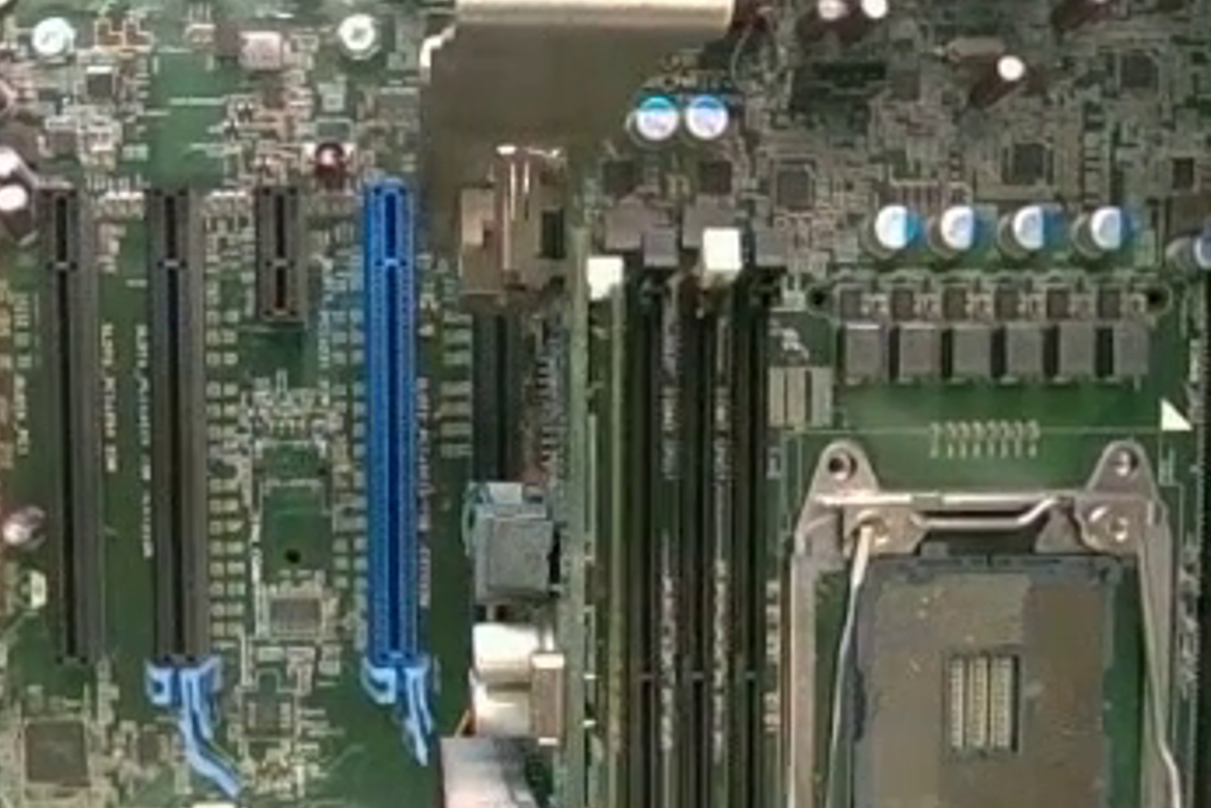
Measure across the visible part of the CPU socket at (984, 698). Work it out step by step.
Physical size: about 7.5 cm
Edge pixels: (789, 702), (1167, 695)
Size in the image = sqrt((1167 - 789)^2 + (702 - 695)^2) = 378 px
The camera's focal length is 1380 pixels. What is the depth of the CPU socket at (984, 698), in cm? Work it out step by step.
Depth = focal length * physical size / size in the image = 1380 * 7.5 / 378 = 27.4 cm
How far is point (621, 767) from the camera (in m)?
0.270
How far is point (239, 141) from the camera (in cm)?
26.3
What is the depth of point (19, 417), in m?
0.265
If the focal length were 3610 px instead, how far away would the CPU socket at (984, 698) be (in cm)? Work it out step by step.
Depth = focal length * physical size / size in the image = 3610 * 7.5 / 378 = 71.6 cm
